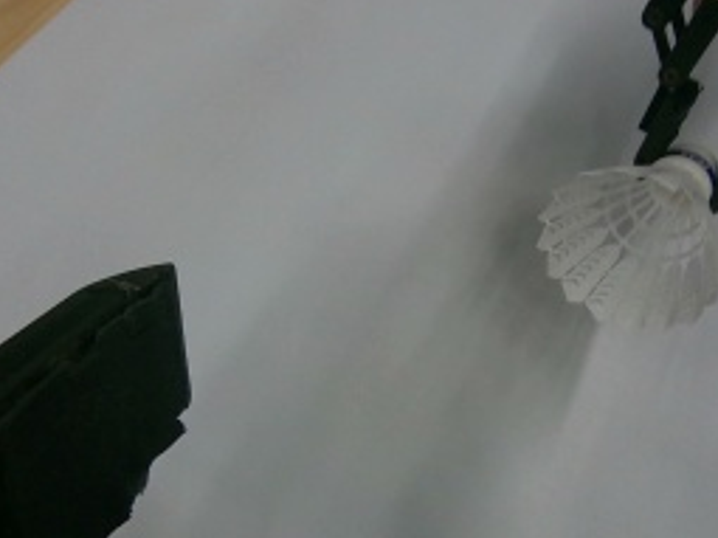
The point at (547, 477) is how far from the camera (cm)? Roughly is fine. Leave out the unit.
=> 24
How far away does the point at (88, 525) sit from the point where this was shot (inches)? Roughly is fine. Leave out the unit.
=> 3
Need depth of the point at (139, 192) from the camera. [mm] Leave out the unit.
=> 338
